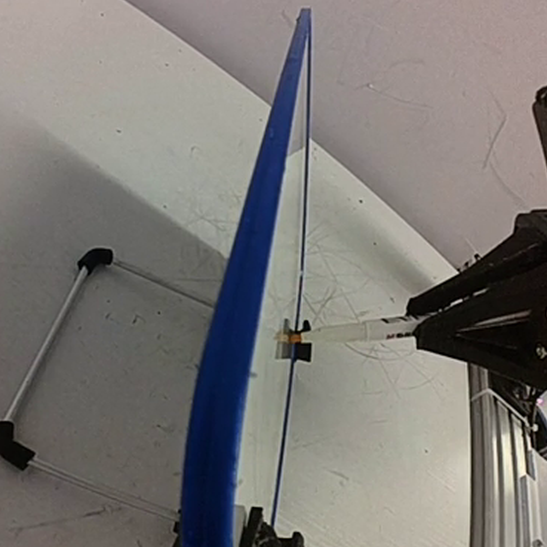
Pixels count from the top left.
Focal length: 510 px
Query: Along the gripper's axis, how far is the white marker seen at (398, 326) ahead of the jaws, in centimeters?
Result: Still 13.3 centimeters.
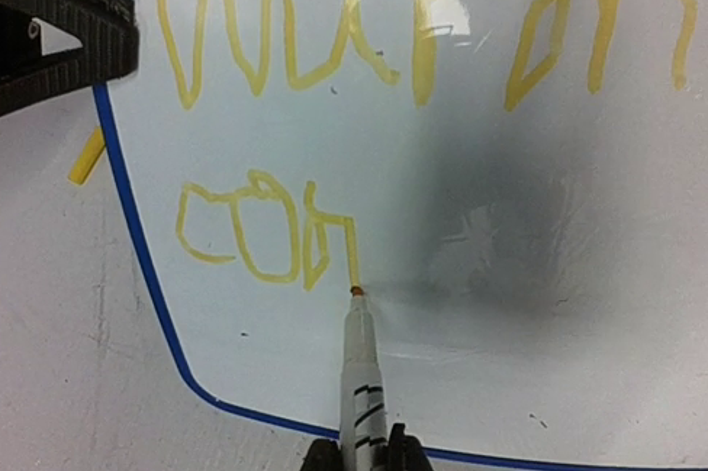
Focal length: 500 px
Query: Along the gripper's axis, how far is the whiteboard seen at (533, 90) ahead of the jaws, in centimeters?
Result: Still 4.5 centimeters.
